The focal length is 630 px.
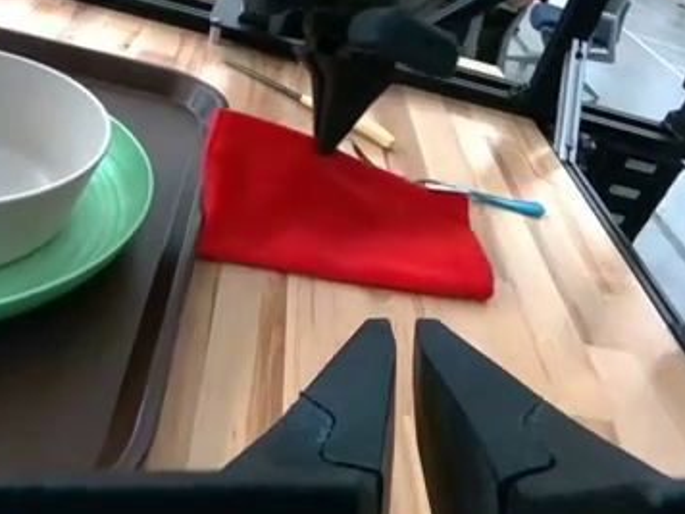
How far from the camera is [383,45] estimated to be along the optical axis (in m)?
0.362

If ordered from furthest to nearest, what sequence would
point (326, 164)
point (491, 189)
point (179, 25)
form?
point (179, 25) > point (491, 189) > point (326, 164)

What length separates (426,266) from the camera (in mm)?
460

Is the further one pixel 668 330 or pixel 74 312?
pixel 668 330

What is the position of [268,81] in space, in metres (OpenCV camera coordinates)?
(-0.080, -0.188, 0.668)

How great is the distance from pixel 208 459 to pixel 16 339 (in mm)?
117

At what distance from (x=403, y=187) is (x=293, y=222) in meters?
0.105

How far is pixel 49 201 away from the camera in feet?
1.015

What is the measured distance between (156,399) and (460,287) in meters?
0.239

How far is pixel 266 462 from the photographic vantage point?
2.43 inches

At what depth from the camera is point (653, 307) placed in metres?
0.521

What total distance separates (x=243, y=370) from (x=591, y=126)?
0.651 m

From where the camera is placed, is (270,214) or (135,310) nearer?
(135,310)

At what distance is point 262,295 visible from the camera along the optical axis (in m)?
0.401

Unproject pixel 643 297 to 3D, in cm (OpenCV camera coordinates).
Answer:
(25.9, 3.5, 53.0)

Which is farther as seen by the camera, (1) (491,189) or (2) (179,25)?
(2) (179,25)

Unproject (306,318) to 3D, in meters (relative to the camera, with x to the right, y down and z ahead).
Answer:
(-0.022, 0.039, 0.394)

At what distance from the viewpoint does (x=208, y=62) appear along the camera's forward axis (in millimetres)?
671

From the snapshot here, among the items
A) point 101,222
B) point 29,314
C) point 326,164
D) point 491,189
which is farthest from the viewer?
point 491,189

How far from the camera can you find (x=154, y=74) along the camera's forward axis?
56.2 cm

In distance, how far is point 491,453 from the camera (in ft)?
0.208

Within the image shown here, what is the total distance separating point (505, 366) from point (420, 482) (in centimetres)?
12.0
